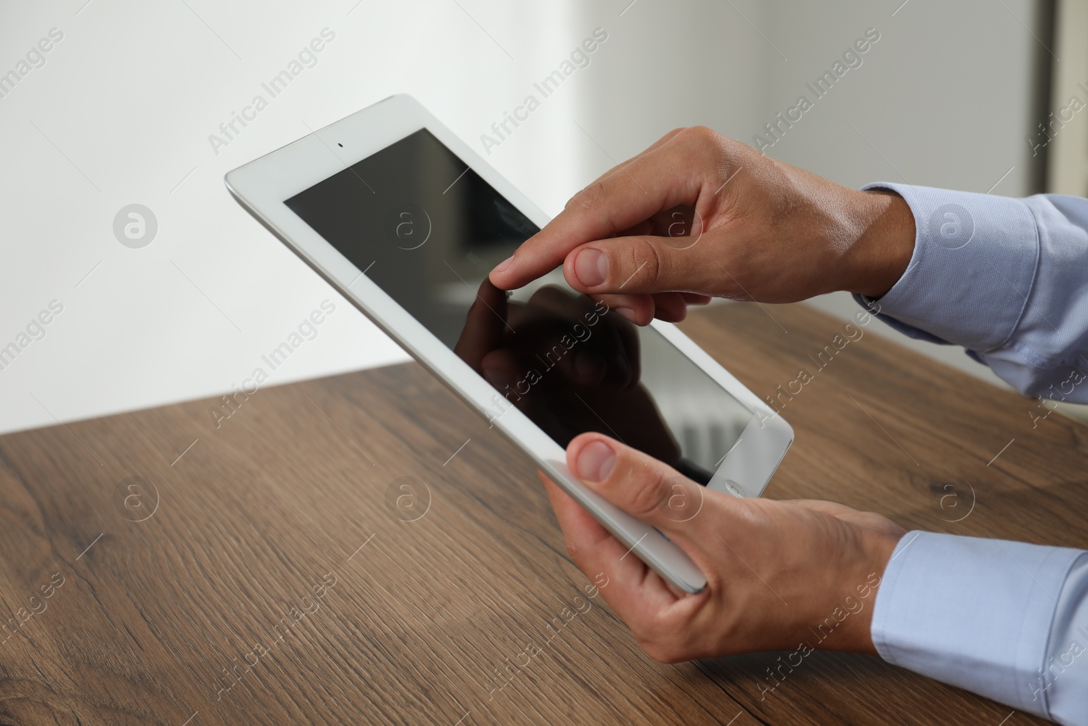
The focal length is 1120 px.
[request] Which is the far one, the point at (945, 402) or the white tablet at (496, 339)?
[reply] point at (945, 402)
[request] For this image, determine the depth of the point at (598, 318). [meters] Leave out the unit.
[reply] 0.458
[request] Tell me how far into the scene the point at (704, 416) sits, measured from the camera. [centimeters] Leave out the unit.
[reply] 44.7
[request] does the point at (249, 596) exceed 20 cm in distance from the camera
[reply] yes
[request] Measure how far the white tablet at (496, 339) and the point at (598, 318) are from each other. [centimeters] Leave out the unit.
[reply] 6.2
